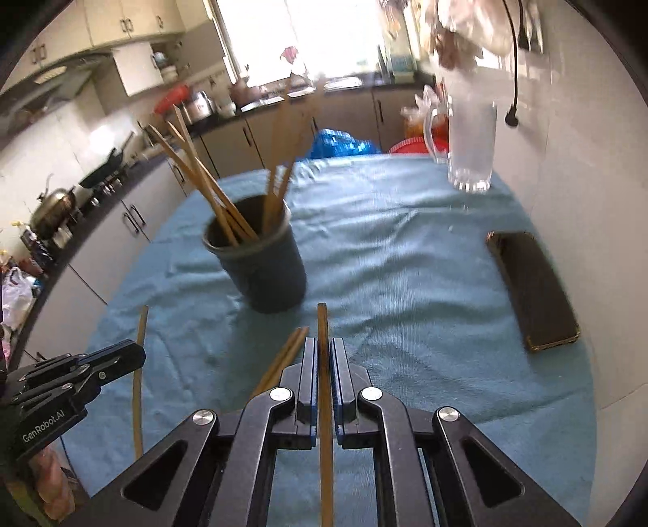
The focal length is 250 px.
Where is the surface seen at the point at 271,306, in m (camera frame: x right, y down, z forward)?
(-0.049, 0.027, 0.252)

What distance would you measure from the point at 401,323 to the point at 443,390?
0.075 m

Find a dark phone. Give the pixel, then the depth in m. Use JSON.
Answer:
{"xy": [531, 291], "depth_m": 0.195}

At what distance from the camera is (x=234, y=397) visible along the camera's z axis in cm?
20.5

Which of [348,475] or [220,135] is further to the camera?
[220,135]

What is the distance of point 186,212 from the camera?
1.619 ft

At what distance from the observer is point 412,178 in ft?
1.254

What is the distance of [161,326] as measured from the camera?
0.282 m

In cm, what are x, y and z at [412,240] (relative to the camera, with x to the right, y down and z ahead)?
(11.3, -4.8, 28.7)

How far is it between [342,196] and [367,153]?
1.190 ft

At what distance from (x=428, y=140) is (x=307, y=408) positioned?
42.7cm

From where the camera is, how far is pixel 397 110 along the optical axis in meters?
1.037

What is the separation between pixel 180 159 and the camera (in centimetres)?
19.0

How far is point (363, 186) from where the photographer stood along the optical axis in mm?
392

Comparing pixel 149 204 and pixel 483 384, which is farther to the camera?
pixel 149 204

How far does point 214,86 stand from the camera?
1403 mm

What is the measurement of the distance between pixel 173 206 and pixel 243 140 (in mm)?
584

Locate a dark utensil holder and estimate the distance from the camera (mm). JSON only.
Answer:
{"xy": [258, 263], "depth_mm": 205}

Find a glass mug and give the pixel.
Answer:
(470, 150)
